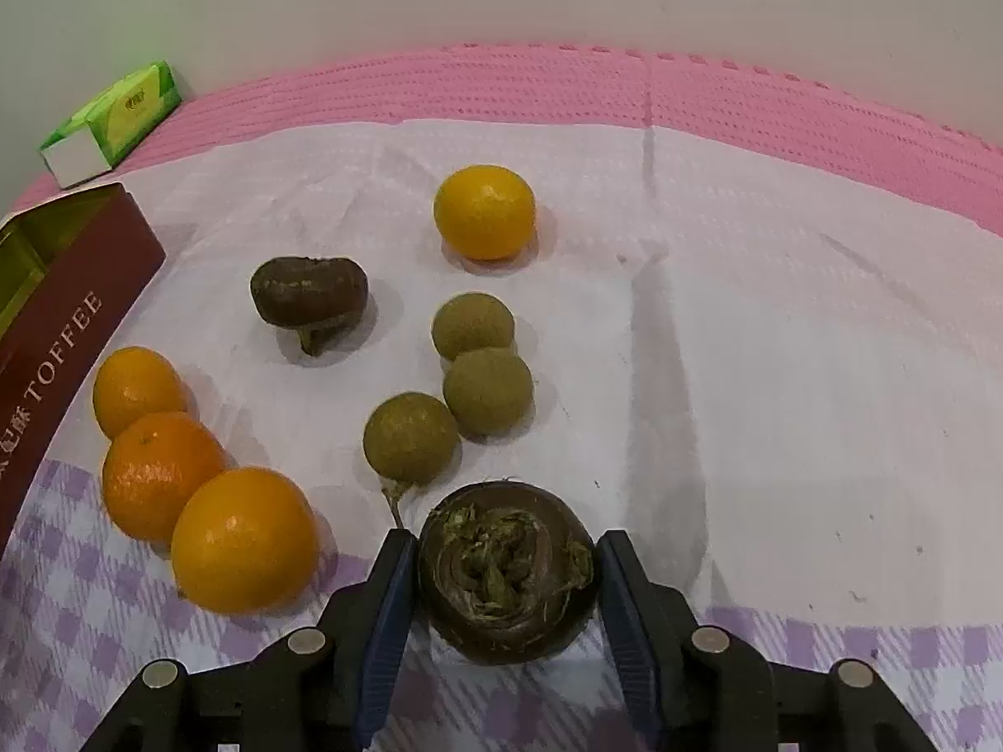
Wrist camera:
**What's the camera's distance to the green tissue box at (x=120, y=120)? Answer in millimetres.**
311 mm.

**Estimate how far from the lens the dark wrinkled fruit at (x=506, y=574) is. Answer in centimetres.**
10.3 cm.

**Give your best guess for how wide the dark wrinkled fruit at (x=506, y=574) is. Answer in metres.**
0.038 m.

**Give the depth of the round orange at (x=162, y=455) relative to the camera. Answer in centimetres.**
11.7 cm.

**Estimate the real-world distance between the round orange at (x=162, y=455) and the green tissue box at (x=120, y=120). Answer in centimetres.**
43.5 cm.

